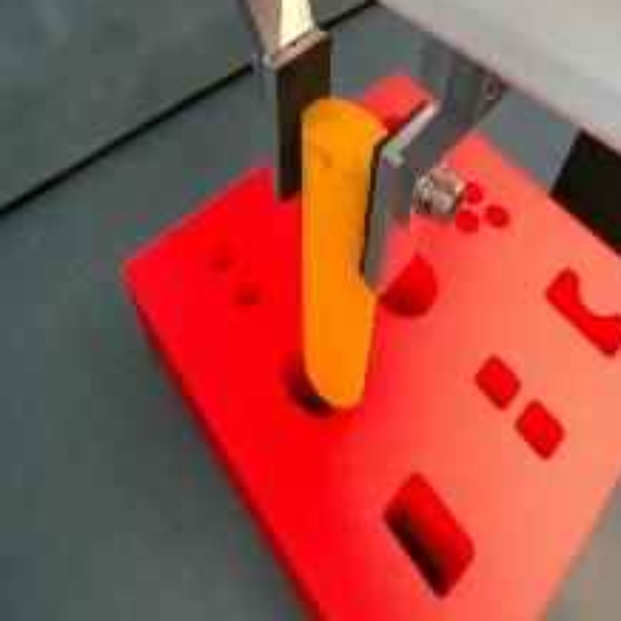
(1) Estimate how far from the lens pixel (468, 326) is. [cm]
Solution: approximately 23.9 cm
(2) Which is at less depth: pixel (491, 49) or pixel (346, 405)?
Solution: pixel (491, 49)
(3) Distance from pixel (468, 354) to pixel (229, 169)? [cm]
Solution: approximately 21.9 cm
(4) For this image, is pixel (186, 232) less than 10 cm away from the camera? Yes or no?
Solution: no
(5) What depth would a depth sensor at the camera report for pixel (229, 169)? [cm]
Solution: approximately 35.8 cm
